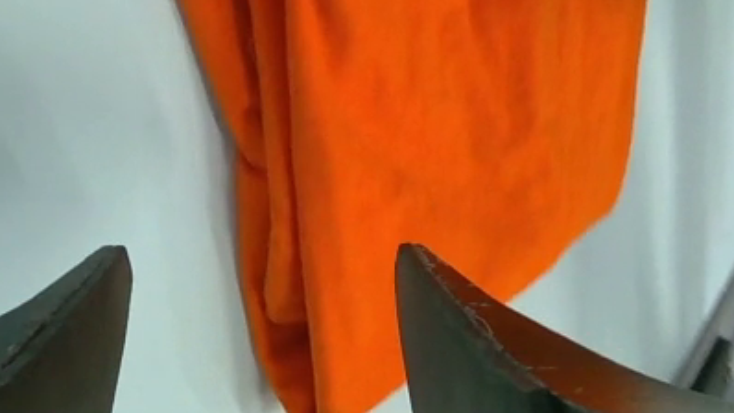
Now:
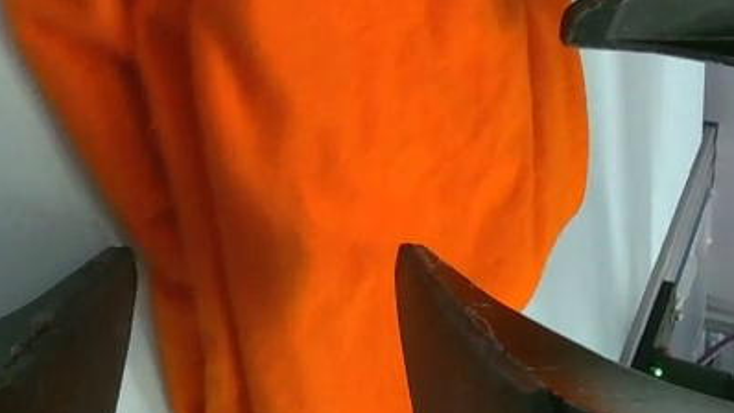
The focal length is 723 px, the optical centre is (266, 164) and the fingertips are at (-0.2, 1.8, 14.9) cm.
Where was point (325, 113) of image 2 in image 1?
[378, 50]
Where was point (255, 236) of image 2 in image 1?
[318, 135]
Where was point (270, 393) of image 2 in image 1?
[316, 261]
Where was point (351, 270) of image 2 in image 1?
[391, 183]
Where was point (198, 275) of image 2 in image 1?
[271, 159]
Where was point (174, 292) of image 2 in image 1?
[252, 170]
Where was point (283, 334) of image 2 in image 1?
[331, 215]
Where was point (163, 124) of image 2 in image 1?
[259, 36]
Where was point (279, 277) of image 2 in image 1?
[332, 167]
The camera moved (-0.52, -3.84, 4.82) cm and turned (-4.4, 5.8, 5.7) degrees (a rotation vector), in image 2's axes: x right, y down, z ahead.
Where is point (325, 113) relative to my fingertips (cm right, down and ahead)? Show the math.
Match in image 1: (378, 50)
Lens distortion: small
Without the rotation = (378, 50) rotated by (4.4, -5.8, -5.7) degrees = (291, -13)
Disparity in y = -13 - 113 = -126 px
Pixels from centre = -13 - 164 = -177 px
Depth = (focal length · move down - pixels from centre · move ahead) / disparity = (723 · (-3.84) - (-177) · 4.82) / (-126) = (-2776.32 - (-853.14)) / (-126) = -1923.18 / (-126) = 15.3 cm
Right of the camera = (x - centre x) · depth / focal length = (325 - 266) · 15.3 / 723 = 1.2 cm
Down from the camera = (y - centre y) · depth / focal length = (113 - 164) · 15.3 / 723 = -1.1 cm
From the fingertips = (right, down, depth) - fingertips = (1.2, -1.1, 15.3) - (-0.2, 1.8, 14.9) = (1.4, -2.9, 0.4) cm
Is that point where the fingertips would close? no
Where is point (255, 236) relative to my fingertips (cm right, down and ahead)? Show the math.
Match in image 1: (318, 135)
Lens distortion: small
Without the rotation = (318, 135) rotated by (4.4, -5.8, -5.7) degrees = (239, 78)
Disparity in y = 78 - 236 = -158 px
Pixels from centre = 78 - 164 = -86 px
Depth = (focal length · move down - pixels from centre · move ahead) / disparity = (723 · (-3.84) - (-86) · 4.82) / (-158) = (-2776.32 - (-414.52)) / (-158) = -2361.8 / (-158) = 14.9 cm
Right of the camera = (x - centre x) · depth / focal length = (255 - 266) · 14.9 / 723 = -0.2 cm
Down from the camera = (y - centre y) · depth / focal length = (236 - 164) · 14.9 / 723 = 1.5 cm
From the fingertips = (right, down, depth) - fingertips = (-0.2, 1.5, 14.9) - (-0.2, 1.8, 14.9) = (0.0, -0.3, 0.0) cm
Is that point where the fingertips would close? yes
